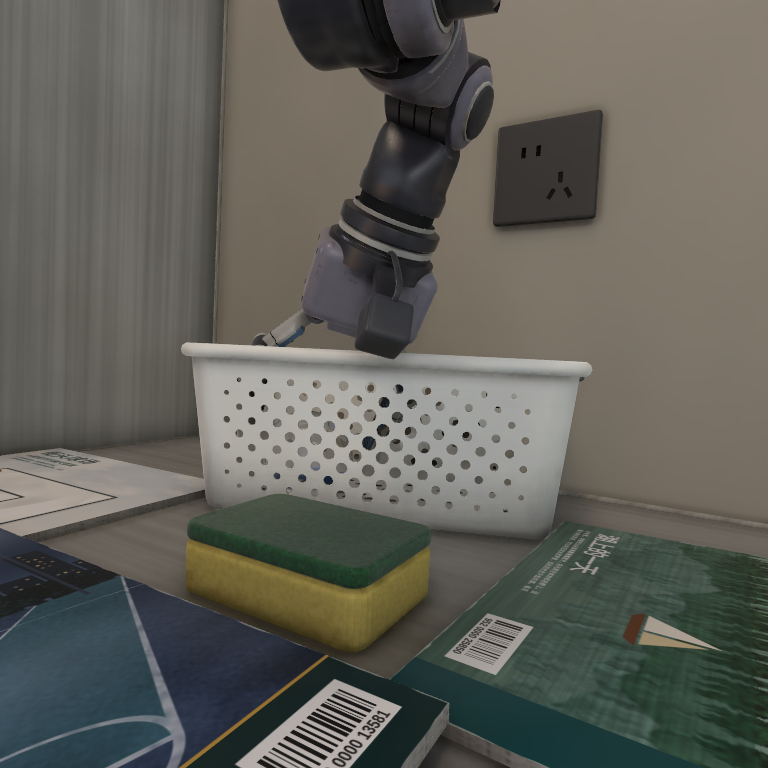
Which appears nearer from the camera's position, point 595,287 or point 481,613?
point 481,613

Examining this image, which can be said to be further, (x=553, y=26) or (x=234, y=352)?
(x=553, y=26)

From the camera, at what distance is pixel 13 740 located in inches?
4.87

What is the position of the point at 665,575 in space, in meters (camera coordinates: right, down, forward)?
(0.136, 0.093, 0.254)

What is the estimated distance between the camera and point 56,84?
1.577 ft

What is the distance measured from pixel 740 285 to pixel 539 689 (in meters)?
0.346

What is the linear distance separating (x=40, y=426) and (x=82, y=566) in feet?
1.078

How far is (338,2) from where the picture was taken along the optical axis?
0.186 metres

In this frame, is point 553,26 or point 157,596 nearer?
point 157,596

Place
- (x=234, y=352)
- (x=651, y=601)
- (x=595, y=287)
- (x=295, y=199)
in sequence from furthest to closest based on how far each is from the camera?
(x=295, y=199) > (x=595, y=287) > (x=234, y=352) > (x=651, y=601)

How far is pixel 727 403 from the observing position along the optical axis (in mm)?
388

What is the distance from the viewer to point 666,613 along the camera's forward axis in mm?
216

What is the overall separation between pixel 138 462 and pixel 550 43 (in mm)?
518

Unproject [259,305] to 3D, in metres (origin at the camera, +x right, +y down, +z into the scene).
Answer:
(-0.147, -0.093, 0.621)

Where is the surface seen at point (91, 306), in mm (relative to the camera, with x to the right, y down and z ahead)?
(-291, -77, 522)

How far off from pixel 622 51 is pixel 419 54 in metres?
0.309

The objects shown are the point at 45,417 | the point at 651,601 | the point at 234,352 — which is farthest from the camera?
the point at 45,417

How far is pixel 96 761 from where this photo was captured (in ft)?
0.389

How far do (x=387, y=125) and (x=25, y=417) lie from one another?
1.355ft

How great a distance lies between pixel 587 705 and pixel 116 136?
1.998ft

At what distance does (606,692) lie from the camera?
164mm

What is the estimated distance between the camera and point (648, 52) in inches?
16.16

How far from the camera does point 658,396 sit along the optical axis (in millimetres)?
411
